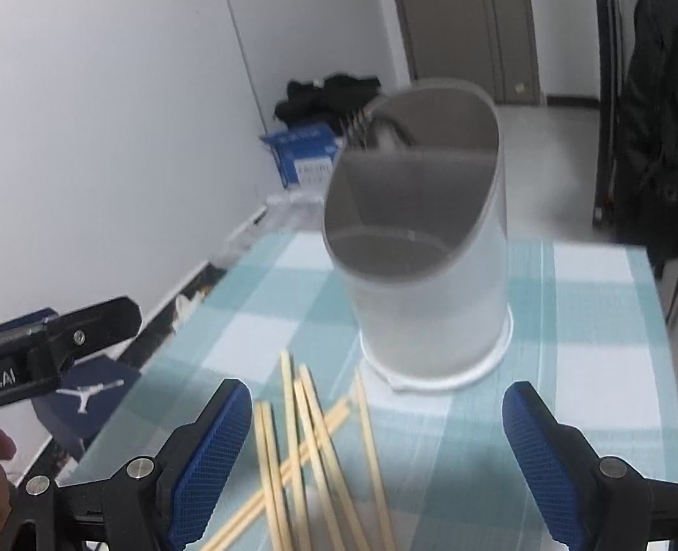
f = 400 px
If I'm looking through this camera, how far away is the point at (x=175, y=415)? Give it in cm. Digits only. 30.2
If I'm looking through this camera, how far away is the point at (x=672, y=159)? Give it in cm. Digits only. 35.5
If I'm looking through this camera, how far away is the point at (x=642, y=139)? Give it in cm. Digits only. 38.0
